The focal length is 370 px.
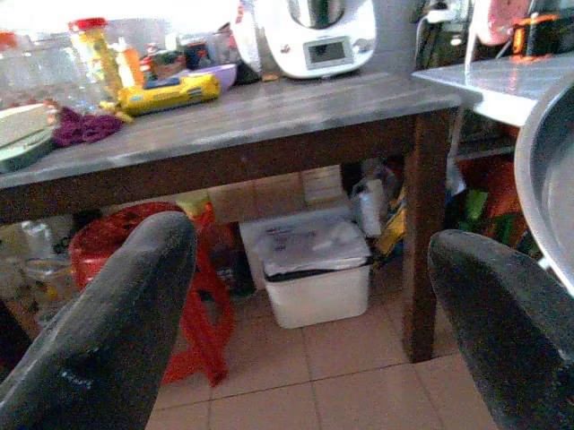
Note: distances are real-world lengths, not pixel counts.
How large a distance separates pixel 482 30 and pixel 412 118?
424 mm

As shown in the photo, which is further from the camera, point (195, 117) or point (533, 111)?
point (195, 117)

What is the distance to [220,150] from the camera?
0.59m

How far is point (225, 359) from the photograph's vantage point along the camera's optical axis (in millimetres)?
1074

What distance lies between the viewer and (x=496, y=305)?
7.3 centimetres

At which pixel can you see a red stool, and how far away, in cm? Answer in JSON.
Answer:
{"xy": [97, 244], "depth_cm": 86.0}

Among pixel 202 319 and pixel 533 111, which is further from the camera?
pixel 202 319

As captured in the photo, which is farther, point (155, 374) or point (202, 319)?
point (202, 319)

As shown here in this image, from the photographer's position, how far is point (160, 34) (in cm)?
109.4

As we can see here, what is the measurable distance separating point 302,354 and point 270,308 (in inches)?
8.73

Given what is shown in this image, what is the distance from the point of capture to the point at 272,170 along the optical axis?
0.63 meters

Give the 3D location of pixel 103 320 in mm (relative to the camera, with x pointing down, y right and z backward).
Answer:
(18, -31, -61)

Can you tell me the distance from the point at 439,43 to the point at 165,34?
0.81 m

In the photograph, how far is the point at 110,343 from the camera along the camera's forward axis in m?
0.06

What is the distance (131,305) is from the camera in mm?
65

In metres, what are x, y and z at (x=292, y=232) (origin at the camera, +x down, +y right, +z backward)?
(0.057, 0.007, -1.133)

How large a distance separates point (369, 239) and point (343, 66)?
20.92 inches

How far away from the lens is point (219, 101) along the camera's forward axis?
2.910ft
